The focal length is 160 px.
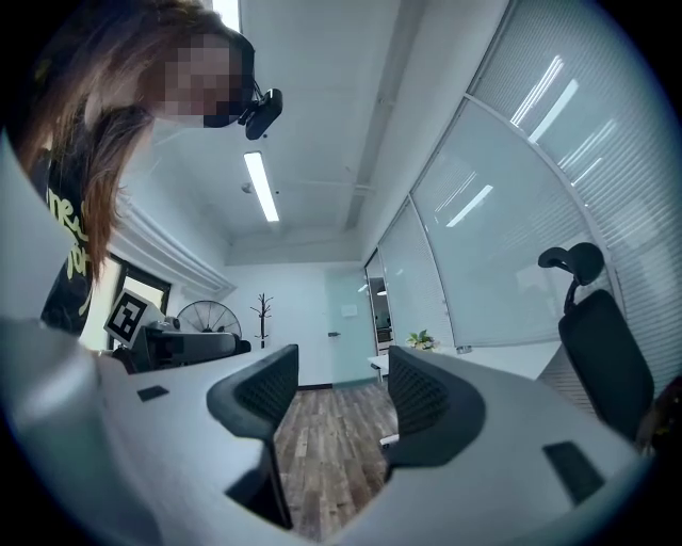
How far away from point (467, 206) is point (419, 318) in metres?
1.14

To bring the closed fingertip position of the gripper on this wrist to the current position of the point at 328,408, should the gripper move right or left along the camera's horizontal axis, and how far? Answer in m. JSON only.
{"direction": "left", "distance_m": 0.177}

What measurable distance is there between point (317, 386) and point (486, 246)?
3012mm

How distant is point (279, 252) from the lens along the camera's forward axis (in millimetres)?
3333

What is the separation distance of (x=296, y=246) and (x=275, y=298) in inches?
47.38

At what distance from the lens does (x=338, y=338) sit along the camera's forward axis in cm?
274.3

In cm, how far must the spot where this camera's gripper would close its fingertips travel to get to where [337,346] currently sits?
291.2

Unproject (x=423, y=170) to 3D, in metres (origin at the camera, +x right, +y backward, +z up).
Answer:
(0.764, -1.285, 0.930)

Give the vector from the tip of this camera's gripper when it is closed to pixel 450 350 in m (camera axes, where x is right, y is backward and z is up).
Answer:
(0.791, -0.861, -0.546)

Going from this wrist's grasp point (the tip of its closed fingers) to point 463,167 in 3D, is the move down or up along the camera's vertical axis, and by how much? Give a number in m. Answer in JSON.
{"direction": "up", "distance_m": 0.769}

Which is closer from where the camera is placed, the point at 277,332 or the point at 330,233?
the point at 277,332

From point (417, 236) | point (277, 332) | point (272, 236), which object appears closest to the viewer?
point (417, 236)

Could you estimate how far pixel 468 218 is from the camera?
3.003 feet

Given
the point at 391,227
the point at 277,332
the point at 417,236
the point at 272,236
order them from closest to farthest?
the point at 417,236
the point at 391,227
the point at 277,332
the point at 272,236

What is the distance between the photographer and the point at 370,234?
2846 millimetres

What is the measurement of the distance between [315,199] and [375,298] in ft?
7.52

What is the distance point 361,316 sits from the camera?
294.0cm

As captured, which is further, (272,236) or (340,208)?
(272,236)

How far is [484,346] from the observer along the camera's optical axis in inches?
30.75

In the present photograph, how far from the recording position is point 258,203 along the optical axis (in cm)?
267.0

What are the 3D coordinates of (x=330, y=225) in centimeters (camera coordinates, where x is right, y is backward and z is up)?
(-28.0, -368.2, 100.5)

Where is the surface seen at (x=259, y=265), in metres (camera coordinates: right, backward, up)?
(-1.749, -3.142, 0.069)

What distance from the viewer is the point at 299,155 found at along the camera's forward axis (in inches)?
79.37

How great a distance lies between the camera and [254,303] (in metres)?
2.81

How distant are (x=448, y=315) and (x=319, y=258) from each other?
269.1 centimetres

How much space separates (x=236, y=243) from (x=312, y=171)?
7.963 ft

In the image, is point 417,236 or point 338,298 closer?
point 417,236
